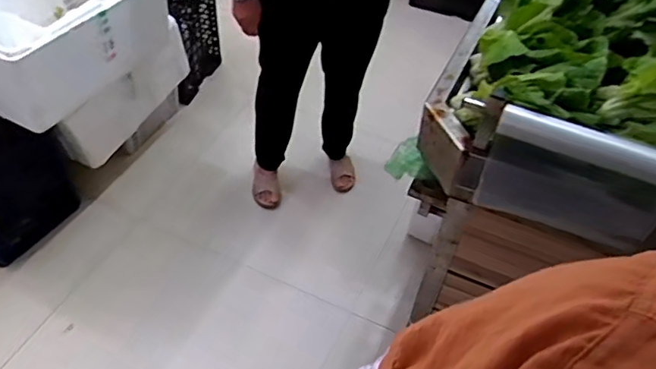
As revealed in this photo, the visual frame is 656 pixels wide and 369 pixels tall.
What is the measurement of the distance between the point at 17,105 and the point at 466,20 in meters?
2.054

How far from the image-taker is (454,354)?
0.311m

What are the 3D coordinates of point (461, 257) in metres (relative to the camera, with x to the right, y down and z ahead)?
(0.295, 0.162, 1.213)

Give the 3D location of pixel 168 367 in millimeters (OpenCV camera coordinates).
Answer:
(-451, 516, 1521)

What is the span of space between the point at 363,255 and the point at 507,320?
168.6 centimetres

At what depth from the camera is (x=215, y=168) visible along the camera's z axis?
2.053 meters

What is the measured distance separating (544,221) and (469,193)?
14.2 centimetres

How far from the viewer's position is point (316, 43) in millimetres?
1619

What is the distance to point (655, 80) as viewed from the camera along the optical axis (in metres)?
0.907

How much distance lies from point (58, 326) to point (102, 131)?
606mm

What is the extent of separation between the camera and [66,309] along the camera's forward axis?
1.573 meters

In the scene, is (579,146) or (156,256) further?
(156,256)

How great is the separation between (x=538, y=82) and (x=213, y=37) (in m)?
1.704

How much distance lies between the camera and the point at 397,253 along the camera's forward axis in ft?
6.385

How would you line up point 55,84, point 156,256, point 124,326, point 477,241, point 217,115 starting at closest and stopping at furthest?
point 477,241, point 55,84, point 124,326, point 156,256, point 217,115

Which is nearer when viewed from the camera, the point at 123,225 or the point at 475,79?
the point at 475,79

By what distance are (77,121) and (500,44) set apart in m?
1.193

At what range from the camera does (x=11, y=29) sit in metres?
1.528

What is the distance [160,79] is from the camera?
1926 millimetres

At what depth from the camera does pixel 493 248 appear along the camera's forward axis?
1149mm

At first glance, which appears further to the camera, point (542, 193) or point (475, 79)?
point (475, 79)

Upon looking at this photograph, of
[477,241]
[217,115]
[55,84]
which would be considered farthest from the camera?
[217,115]

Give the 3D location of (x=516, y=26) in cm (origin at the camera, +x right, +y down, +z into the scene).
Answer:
(37.3, -31.3, 109.6)
